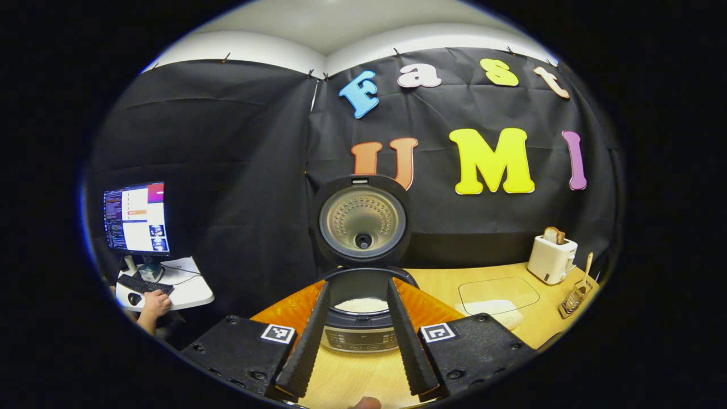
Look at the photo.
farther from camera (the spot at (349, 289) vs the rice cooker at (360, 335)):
spot at (349, 289)
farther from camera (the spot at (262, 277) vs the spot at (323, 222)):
spot at (262, 277)
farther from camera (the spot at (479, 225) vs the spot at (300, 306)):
spot at (479, 225)
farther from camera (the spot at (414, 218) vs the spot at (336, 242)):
spot at (414, 218)
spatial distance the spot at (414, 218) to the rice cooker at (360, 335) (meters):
0.565
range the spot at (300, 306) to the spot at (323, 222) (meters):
0.316
